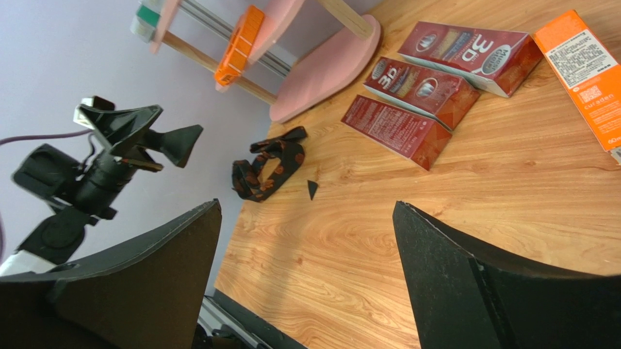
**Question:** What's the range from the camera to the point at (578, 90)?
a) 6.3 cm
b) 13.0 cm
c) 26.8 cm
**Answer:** c

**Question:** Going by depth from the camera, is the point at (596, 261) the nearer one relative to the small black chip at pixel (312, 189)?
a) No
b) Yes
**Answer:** b

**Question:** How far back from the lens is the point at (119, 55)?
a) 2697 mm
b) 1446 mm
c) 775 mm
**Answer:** c

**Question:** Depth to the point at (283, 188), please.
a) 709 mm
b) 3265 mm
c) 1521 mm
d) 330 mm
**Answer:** a

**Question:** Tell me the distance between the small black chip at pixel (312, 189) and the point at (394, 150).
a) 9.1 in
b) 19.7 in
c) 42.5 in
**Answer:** a

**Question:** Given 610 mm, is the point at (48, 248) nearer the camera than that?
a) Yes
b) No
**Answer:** a

